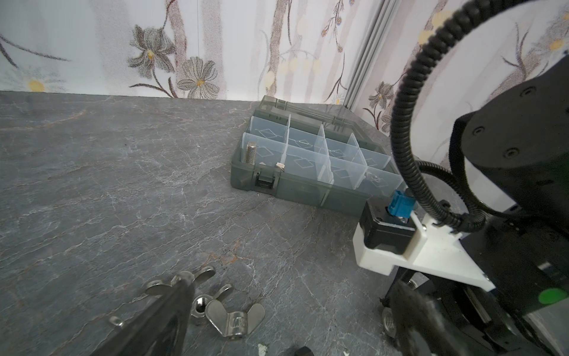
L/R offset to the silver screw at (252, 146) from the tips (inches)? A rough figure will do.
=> 2 inches left
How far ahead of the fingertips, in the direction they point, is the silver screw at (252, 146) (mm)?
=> around 226 millimeters
